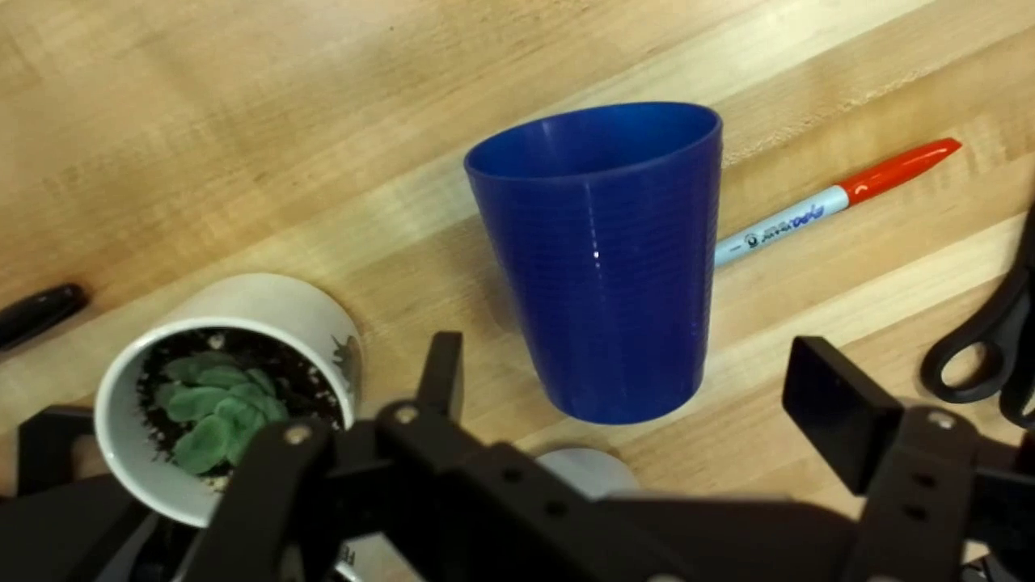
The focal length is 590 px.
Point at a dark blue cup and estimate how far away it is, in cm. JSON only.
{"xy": [606, 283], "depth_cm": 17.3}
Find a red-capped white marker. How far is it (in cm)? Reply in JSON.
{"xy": [808, 212], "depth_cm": 24.5}
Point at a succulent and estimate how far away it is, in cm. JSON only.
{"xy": [213, 404], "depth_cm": 20.5}
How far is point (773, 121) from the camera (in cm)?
24.3
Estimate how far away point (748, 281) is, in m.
0.265
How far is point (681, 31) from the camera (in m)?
0.228
